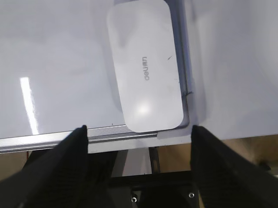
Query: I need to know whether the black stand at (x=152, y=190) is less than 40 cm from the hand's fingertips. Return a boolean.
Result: True
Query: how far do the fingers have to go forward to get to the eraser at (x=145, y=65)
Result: 10.0 cm
